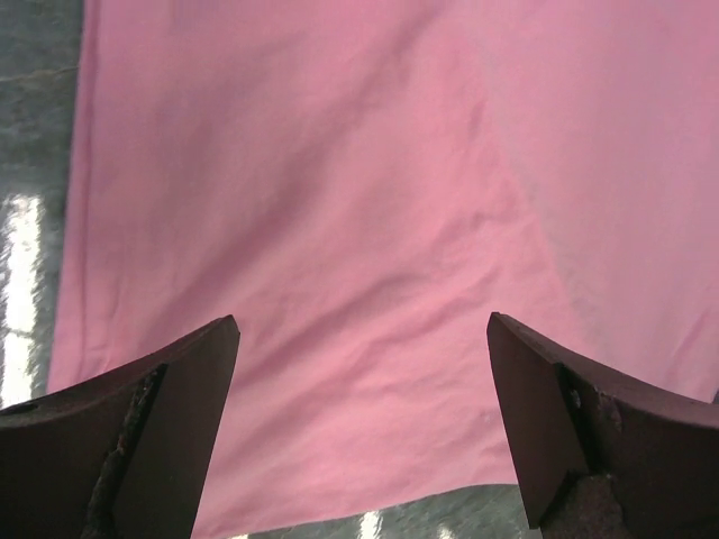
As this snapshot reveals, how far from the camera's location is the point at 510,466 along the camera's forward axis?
32.4 cm

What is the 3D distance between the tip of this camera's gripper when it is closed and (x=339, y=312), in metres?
0.085

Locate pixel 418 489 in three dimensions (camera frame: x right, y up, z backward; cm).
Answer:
(3.4, -14.2, -28.6)

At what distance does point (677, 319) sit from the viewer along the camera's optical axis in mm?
418

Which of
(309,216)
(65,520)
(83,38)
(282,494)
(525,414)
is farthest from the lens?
(282,494)

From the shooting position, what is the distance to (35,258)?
0.545ft

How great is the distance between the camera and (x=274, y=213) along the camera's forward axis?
20.7cm

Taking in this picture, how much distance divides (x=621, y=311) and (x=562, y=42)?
0.219 metres

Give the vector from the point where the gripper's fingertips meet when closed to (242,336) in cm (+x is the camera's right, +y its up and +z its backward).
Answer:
(-5.7, -1.3, -6.1)

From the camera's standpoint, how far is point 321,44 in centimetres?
20.3

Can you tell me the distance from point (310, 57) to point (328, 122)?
1.17 inches

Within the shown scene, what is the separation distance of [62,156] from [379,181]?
0.139m

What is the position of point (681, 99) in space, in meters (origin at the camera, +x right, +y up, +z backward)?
(0.259, 0.141, -0.356)

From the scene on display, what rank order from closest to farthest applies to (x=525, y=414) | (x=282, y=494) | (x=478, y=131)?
(x=525, y=414), (x=282, y=494), (x=478, y=131)

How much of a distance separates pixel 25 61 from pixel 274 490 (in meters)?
0.220

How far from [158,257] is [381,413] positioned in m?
0.151

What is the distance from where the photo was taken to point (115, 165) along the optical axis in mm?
173

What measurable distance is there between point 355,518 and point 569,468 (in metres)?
0.216

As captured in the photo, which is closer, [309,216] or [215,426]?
[215,426]

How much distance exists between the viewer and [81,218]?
171mm

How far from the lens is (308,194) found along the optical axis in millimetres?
214

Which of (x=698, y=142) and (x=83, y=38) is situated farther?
(x=698, y=142)

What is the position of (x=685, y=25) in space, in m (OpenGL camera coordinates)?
(0.250, 0.192, -0.341)

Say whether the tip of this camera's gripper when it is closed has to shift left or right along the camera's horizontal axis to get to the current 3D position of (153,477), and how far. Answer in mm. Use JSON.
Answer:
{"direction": "left", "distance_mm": 43}

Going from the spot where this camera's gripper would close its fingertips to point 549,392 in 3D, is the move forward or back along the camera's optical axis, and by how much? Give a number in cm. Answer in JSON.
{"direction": "back", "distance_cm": 5.0}

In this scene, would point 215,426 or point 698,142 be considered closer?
point 215,426

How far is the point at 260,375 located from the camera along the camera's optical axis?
0.218 meters
